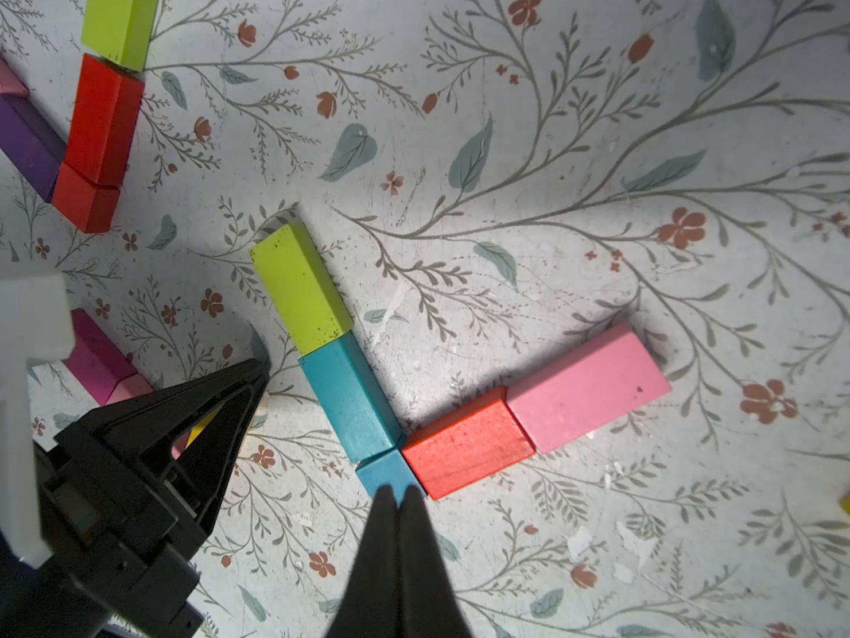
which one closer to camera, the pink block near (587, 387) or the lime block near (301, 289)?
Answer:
The pink block.
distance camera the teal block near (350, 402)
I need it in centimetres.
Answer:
It's about 20.1 centimetres away.
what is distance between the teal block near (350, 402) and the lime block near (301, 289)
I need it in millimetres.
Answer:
approx 60 millimetres
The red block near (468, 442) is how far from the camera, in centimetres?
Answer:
It's about 18.6 centimetres away.
